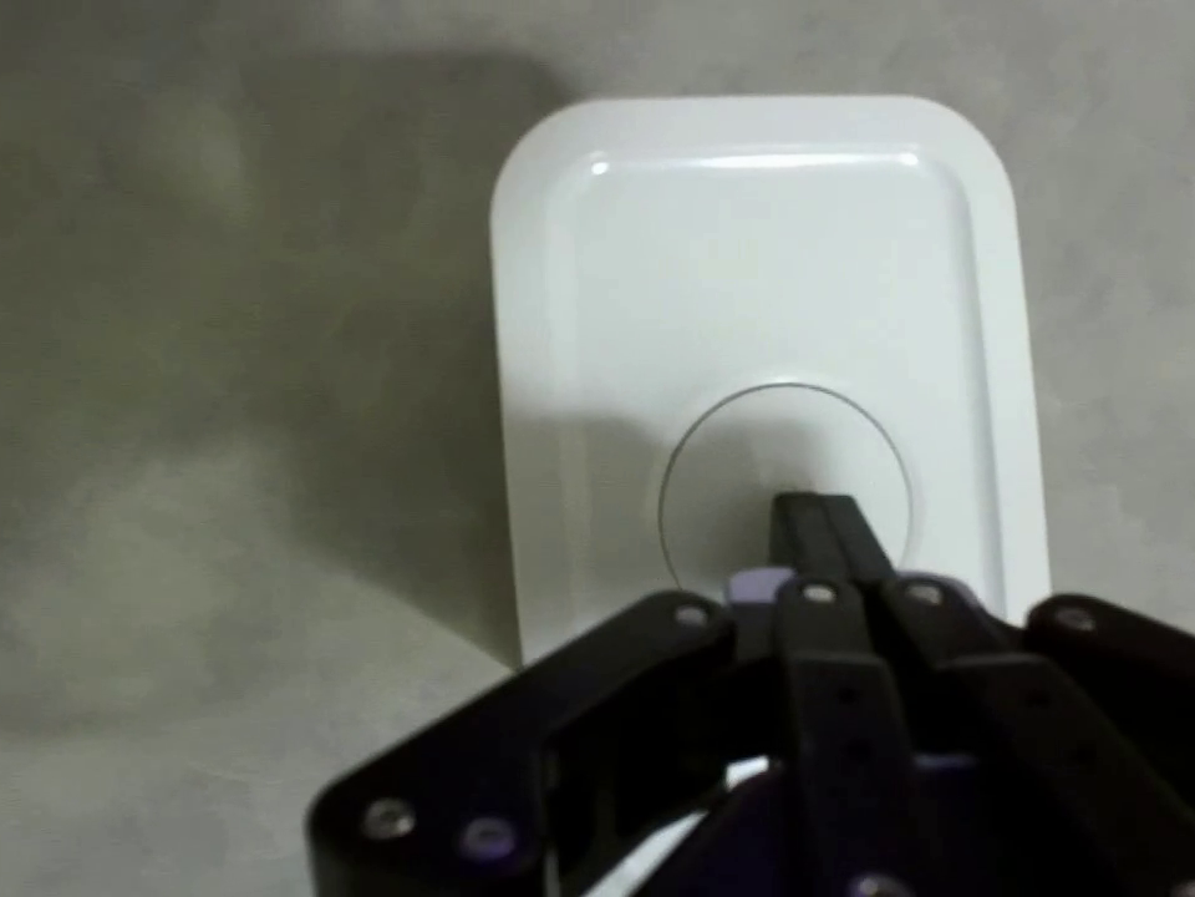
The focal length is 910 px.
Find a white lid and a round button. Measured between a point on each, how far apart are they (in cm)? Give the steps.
White lid: at (771, 273), depth: about 17.4 cm
Round button: at (733, 467), depth: about 17.1 cm
Offset in the image plane: about 3.8 cm
Depth offset = 17.4 - 17.1 = 0.3 cm
Straight-line distance = sqrt(offset in the image plane^2 + depth offset^2) = sqrt(3.8^2 + 0.3^2) = 3.8 cm
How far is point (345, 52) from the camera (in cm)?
31.4
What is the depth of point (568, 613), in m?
0.164
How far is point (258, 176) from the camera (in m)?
0.308
